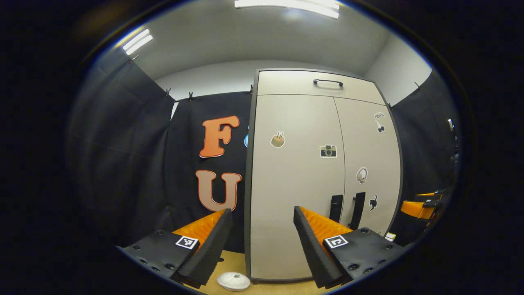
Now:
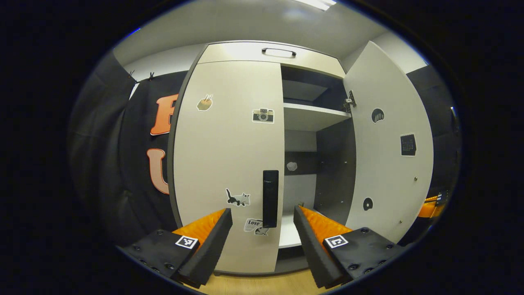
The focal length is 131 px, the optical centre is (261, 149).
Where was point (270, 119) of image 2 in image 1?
[334, 154]
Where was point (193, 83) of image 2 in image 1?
[260, 117]
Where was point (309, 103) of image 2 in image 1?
hidden
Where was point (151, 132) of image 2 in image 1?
[200, 155]
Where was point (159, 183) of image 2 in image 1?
[208, 201]
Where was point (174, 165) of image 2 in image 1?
[251, 192]
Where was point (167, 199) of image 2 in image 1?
hidden
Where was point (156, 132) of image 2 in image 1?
[206, 155]
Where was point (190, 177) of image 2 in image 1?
[268, 203]
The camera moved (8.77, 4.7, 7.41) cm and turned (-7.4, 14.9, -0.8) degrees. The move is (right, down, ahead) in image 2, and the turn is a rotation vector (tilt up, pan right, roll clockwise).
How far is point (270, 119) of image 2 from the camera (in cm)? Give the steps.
Same point in image 1: (334, 154)
Lens distortion: too large to triangulate
Depth by eye ~ 27.9 cm
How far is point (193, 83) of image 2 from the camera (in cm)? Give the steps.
Same point in image 1: (260, 117)
Lens distortion: too large to triangulate
Depth by eye ~ 27.6 cm
